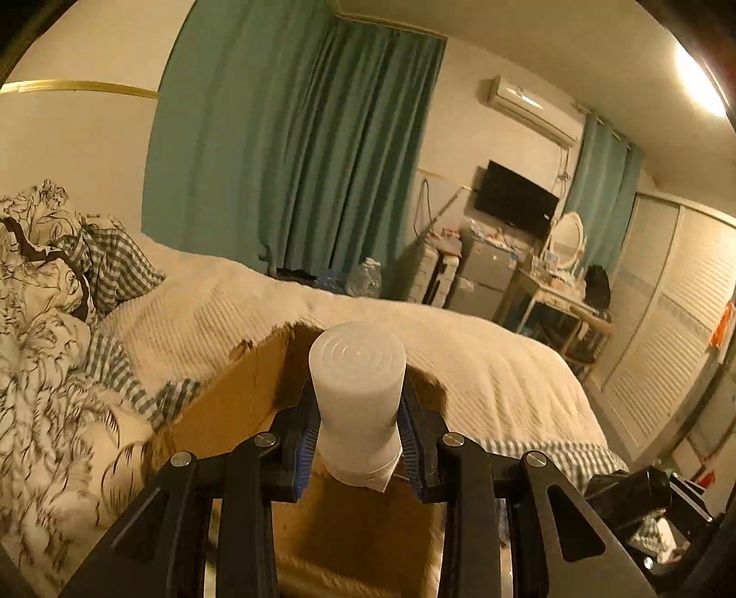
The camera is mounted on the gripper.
Operator: is the open cardboard box at column 239, row 405 more distant from the lens than the white plastic bottle at column 357, row 396
Robot: Yes.
Operator: Estimate the camera's range to the cream bedspread at column 483, row 368. I need it in metres.
Robot: I'd say 0.519m.
Operator: The spot at column 183, row 433 from the spot at column 340, row 464, distance in metres?
Robot: My estimate is 0.169m.
Operator: How far do you reckon the cream bedspread at column 483, row 368 is from the white plastic bottle at column 357, row 396 in metres?
Robot: They're about 0.506m apart.
Operator: Which one is deeper in the image, the spot at column 282, row 245 or the spot at column 472, row 407?
Robot: The spot at column 282, row 245 is deeper.
Operator: The spot at column 122, row 261 is how far from the camera in metres?
Robot: It's roughly 0.421m from the lens.
